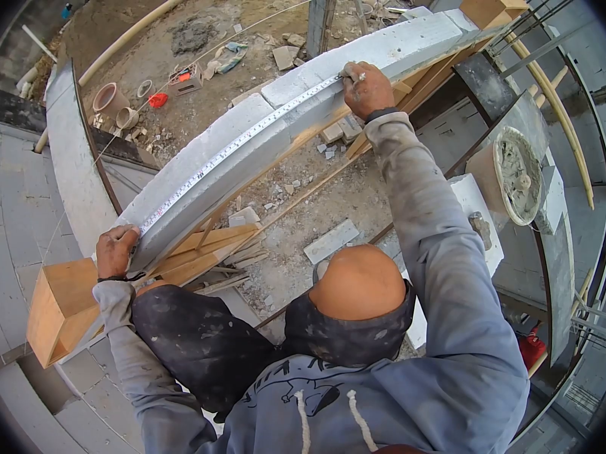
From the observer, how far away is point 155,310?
0.853ft

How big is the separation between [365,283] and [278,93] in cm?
33.6

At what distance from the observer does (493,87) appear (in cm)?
66.9

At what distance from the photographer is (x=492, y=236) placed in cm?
52.8

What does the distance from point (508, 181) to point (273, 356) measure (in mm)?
800

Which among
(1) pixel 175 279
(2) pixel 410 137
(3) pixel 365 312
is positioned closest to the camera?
(3) pixel 365 312

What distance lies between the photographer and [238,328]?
1.207 ft

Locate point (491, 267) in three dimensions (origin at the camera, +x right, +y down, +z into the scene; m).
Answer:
(0.574, 0.126, 0.531)

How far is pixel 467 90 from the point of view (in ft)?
2.384

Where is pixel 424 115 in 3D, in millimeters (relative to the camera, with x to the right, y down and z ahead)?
(1124, -1022, 1754)

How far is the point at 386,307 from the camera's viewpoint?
22.8 cm

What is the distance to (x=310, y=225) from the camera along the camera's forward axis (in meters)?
2.599

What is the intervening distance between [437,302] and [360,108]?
0.965ft

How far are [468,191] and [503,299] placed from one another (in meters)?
2.879

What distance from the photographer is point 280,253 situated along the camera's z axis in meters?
2.633

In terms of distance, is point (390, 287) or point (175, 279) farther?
point (175, 279)

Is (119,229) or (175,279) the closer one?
(119,229)

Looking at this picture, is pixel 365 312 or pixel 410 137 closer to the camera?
pixel 365 312

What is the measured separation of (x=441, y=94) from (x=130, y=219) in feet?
6.452

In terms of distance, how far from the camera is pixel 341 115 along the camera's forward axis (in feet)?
1.578

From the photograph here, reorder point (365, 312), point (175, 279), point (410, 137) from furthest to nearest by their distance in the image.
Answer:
point (175, 279) → point (410, 137) → point (365, 312)

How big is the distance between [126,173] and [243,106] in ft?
7.076

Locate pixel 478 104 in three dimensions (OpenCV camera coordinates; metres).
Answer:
(0.793, -0.548, 0.720)
